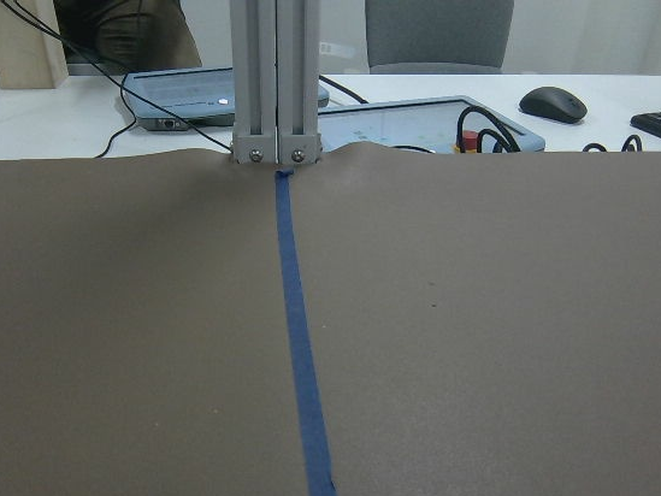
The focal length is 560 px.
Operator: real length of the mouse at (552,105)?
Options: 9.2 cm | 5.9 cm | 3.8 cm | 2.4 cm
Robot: 9.2 cm
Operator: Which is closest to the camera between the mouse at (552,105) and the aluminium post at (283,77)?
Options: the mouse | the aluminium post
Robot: the aluminium post
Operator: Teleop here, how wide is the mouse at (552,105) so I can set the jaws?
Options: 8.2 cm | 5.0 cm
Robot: 5.0 cm
